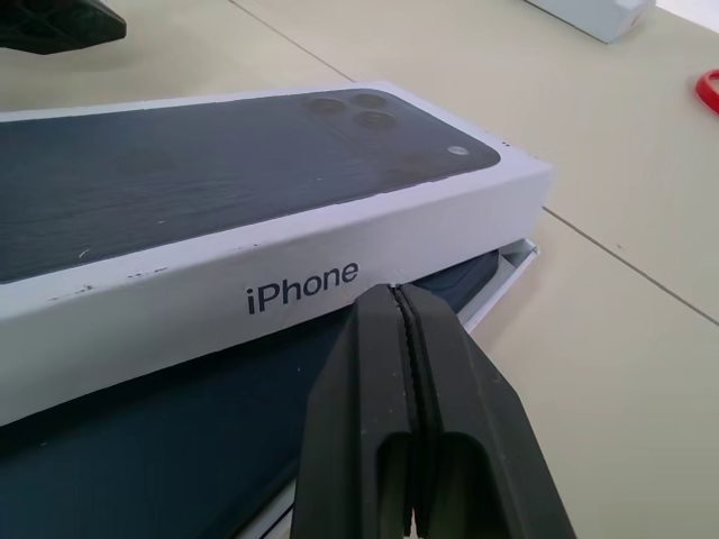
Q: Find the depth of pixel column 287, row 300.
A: 104 millimetres
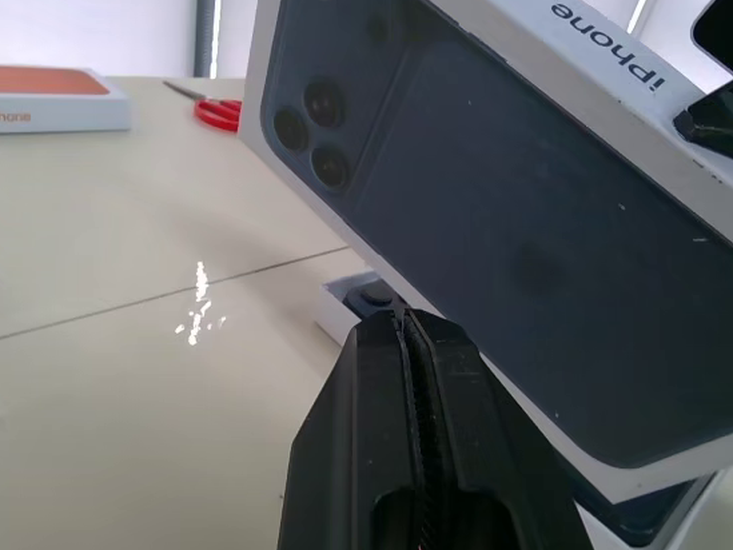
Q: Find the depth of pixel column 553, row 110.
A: 120 millimetres
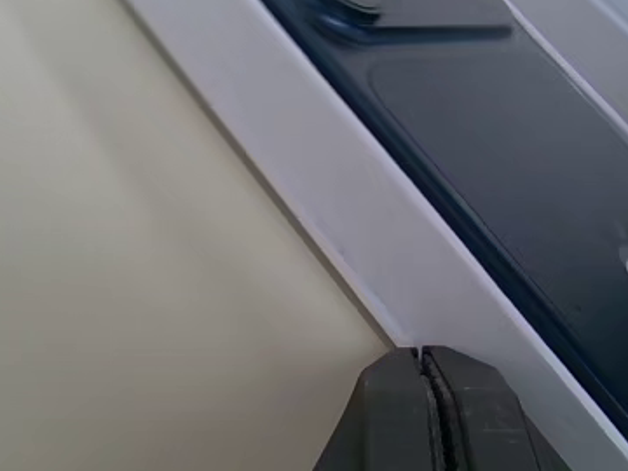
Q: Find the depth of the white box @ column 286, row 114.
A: 107 millimetres
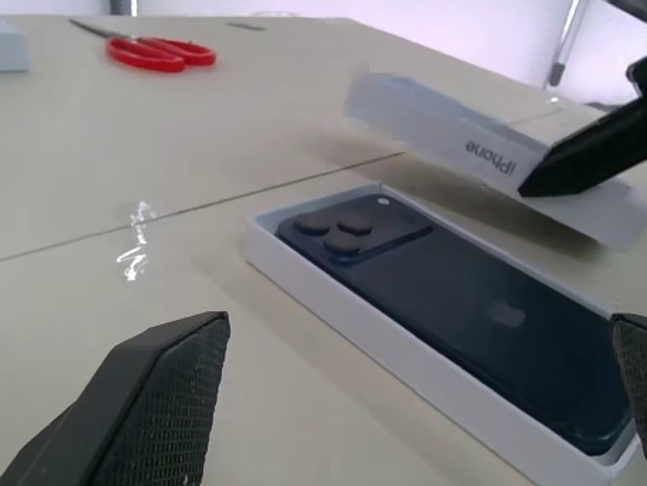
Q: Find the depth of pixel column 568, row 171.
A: 277 millimetres
